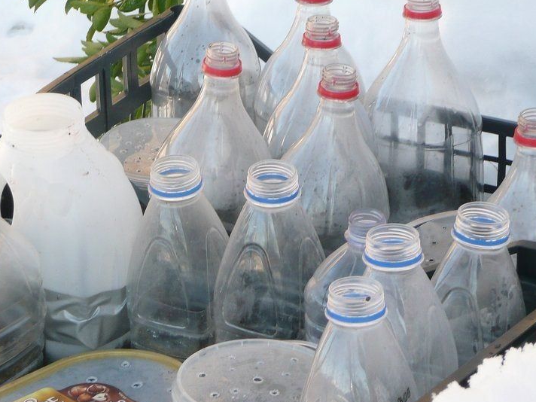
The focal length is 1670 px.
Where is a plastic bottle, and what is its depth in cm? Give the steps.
Pixel: (69, 217)
Endpoints: (35, 94), (101, 346)
Size in the image = √((101 - 35)² + (346 - 94)²) = 260 px
Real size ≈ 22.7 cm
Distance from the camera = focal length · real size / size in the image = 1670 · 22.7 / 260 = 145.8 cm
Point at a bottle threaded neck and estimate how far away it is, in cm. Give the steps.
Pixel: (356, 301)
Endpoints: (327, 302), (385, 301)
Size in the image = √((385 - 327)² + (302 - 301)²) = 58 px
Real size ≈ 4.2 cm
Distance from the camera = focal length · real size / size in the image = 1670 · 4.2 / 58 = 120.9 cm
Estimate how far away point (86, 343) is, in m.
1.486
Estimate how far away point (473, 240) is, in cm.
133.8
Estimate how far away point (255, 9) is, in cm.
211.0
